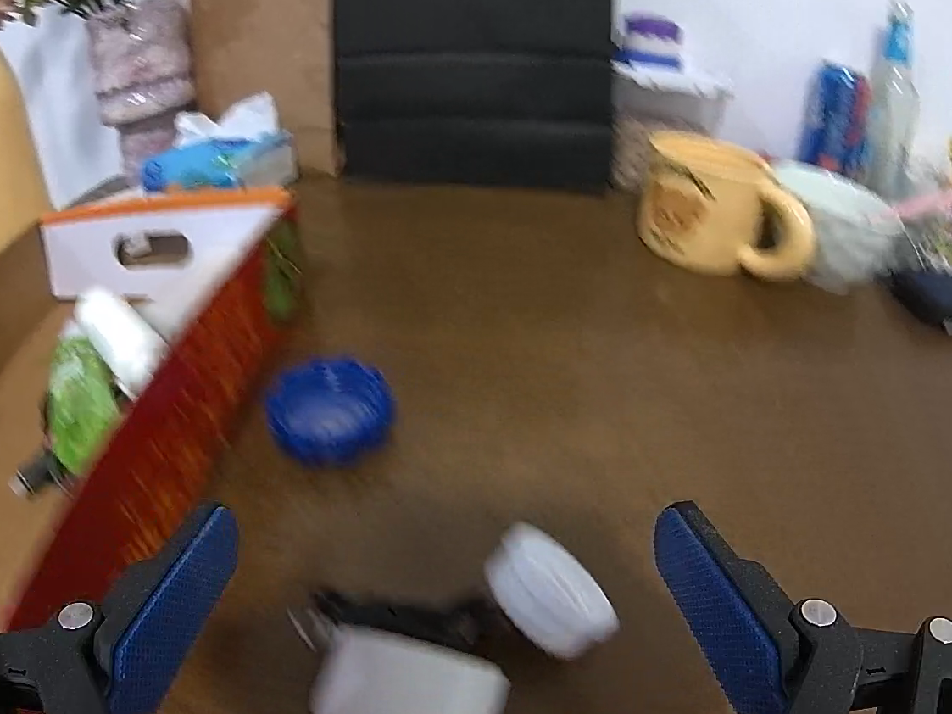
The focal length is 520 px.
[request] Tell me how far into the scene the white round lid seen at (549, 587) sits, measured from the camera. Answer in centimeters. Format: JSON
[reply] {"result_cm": 13.1}
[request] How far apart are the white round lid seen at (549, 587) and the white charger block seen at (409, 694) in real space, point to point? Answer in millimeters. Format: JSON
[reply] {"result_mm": 50}
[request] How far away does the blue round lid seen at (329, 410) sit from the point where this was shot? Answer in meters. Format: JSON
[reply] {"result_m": 0.221}
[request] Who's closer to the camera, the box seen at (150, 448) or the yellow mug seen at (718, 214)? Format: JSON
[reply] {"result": "box"}
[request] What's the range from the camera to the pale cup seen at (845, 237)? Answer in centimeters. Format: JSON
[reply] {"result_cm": 28.0}
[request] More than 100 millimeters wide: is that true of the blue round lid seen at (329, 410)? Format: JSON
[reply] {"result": false}
